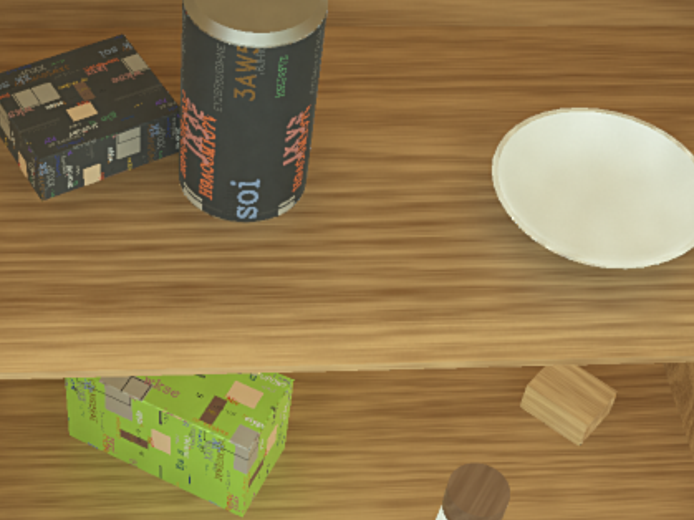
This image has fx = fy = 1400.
Q1. Is the can located at (249, 85) less than 80 cm away from where the picture was taken?
A1. yes

Q2. Is the spot at (628, 105) less than 200 cm away from where the picture was taken?
A2. yes

Q3. Is the bowl located at (603, 187) less than 200 cm away from where the picture was taken?
A3. yes

Q4. Is the spot at (355, 139) less than 40 cm away from where the picture was taken?
A4. no

Q5. Is the spot at (593, 476) less than 70 cm away from where the picture was taken?
A5. no

Q6. Is the spot at (37, 17) less than 50 cm away from where the picture was taken?
A6. no

Q7. If you stretched a string from the spot at (37, 17) straight to the can located at (249, 85), how long would it be, in centimeters?
A7. It comes to 20.8 cm.

